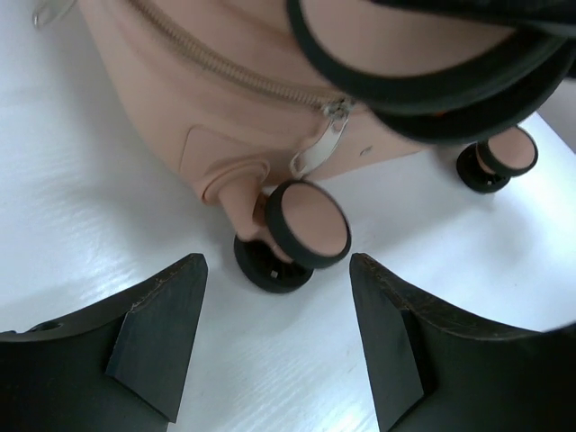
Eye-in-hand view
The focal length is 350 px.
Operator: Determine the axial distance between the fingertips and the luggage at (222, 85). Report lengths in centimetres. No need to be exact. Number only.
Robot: 2
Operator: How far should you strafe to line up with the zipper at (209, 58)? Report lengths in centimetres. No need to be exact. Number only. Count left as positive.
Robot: 2
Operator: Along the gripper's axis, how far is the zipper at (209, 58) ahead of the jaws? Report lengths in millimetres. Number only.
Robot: 22
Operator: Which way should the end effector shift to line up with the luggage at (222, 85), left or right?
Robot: left
